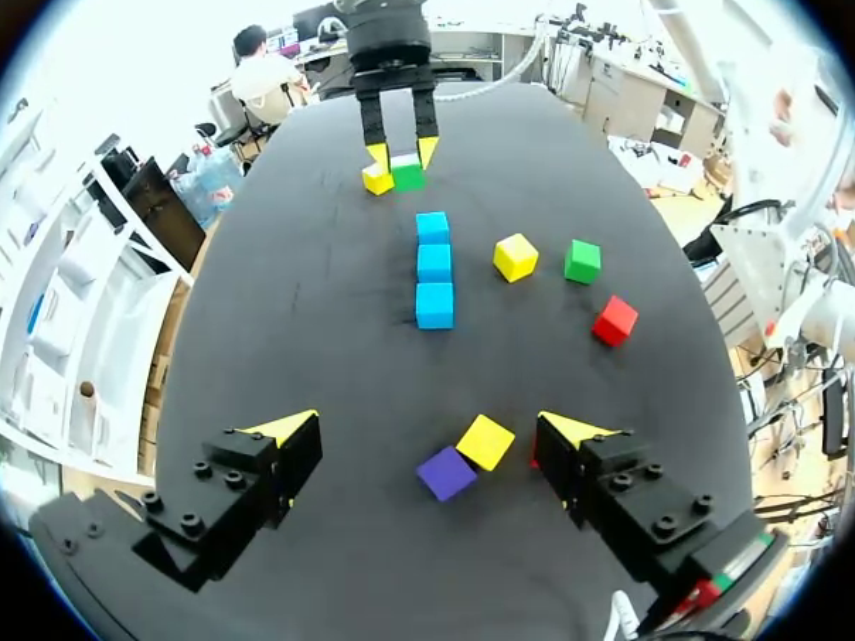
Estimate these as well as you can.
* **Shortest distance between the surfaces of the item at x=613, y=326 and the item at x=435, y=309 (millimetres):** 129
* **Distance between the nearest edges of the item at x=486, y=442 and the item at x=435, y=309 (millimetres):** 84
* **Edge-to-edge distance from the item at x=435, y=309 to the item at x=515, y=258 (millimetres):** 60
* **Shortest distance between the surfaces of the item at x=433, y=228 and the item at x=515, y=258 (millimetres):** 46
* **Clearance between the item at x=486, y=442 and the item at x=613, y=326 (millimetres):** 127
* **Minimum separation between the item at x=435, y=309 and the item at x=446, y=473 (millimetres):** 104
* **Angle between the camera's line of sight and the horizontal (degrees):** 62
